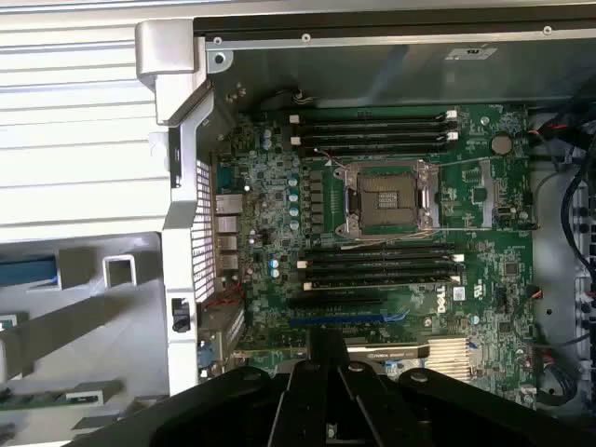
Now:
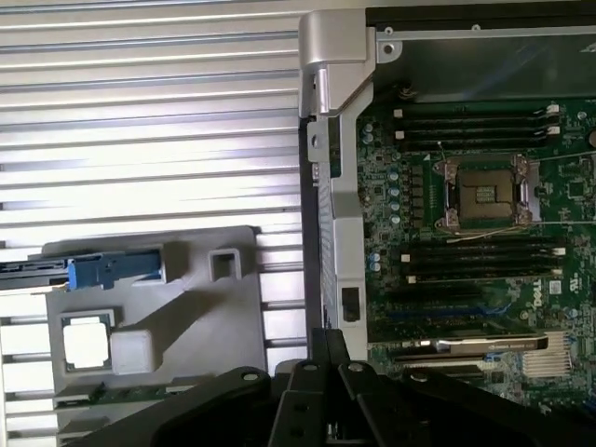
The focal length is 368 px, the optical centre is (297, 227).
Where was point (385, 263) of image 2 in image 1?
[286, 269]
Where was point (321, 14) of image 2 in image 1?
[150, 24]
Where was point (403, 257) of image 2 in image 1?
[299, 263]
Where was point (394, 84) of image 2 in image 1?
[279, 90]
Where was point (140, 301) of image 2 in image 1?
[43, 306]
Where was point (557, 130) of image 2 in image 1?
[455, 136]
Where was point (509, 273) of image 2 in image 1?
[409, 279]
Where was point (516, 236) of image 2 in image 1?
[419, 242]
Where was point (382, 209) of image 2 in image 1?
[282, 215]
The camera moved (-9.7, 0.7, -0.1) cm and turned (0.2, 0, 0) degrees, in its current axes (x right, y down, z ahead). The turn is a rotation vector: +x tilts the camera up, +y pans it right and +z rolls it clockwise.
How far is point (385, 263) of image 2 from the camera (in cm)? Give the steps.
In image 1: (286, 269)
Lens distortion: small
Without the rotation = (286, 269) rotated by (-0.2, 0, 0) degrees = (286, 270)
Disparity in x = 286 - 385 = -99 px
Pixels from centre = 286 - 297 = -11 px
Depth = (focal length × move right - pixels from centre × move ahead) / disparity = (368 × (-9.7) - (-11) × (-0.1)) / (-99) = (-3569.6 - 1.1) / (-99) = -3570.7 / (-99) = 36.1 cm
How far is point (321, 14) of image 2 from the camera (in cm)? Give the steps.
In image 1: (150, 24)
Lens distortion: small
Without the rotation = (150, 24) rotated by (-0.2, 0, 0) degrees = (150, 26)
Disparity in x = 150 - 321 = -171 px
Pixels from centre = 150 - 297 = -147 px
Depth = (focal length × move right - pixels from centre × move ahead) / disparity = (368 × (-9.7) - (-147) × (-0.1)) / (-171) = (-3569.6 - 14.7) / (-171) = -3584.3 / (-171) = 21.0 cm
